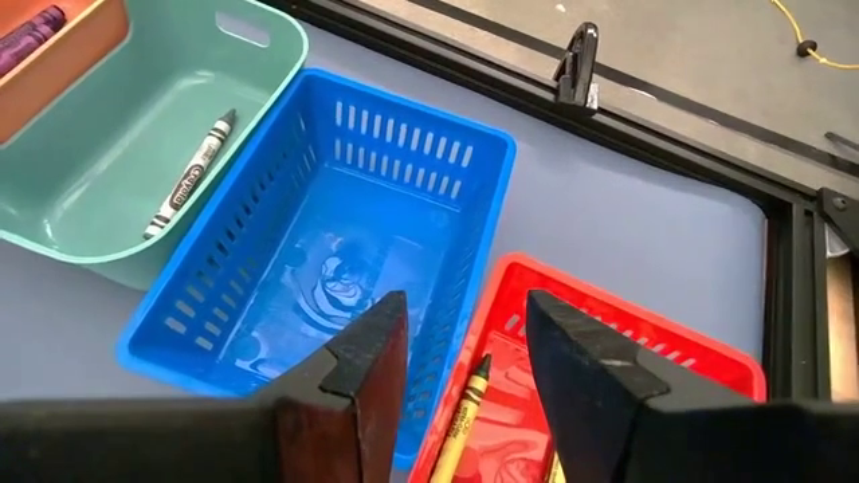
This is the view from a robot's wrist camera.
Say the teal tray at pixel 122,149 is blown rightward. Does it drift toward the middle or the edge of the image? the middle
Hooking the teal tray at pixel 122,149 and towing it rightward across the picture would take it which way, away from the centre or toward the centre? toward the centre
